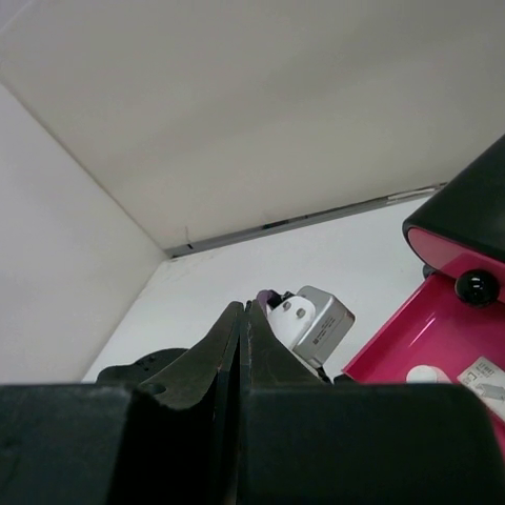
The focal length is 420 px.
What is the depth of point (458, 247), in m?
0.31
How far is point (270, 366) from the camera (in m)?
0.09
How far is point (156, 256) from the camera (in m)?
1.08
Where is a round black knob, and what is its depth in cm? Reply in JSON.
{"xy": [477, 286], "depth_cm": 29.7}
